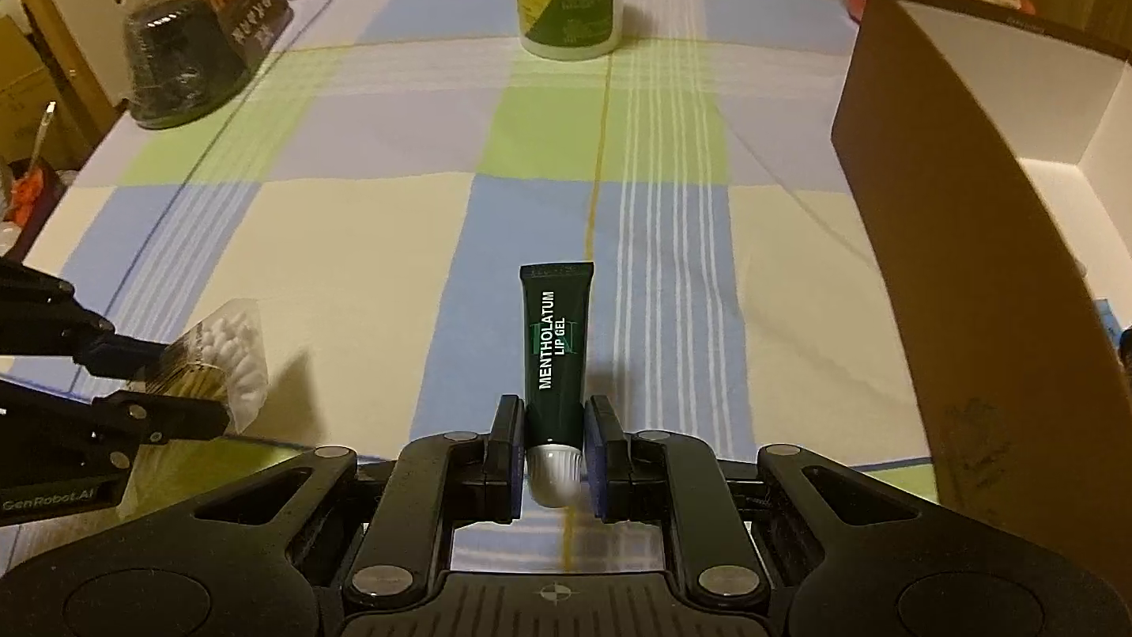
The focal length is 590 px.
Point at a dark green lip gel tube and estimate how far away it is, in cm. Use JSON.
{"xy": [556, 345], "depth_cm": 15.2}
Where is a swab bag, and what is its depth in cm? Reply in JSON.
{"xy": [237, 354], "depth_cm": 20.8}
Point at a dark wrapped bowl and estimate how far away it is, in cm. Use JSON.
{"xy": [192, 54], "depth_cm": 38.1}
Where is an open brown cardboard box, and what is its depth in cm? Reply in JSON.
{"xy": [952, 236], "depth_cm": 20.8}
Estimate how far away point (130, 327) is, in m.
0.278
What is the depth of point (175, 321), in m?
0.281
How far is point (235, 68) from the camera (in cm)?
41.7
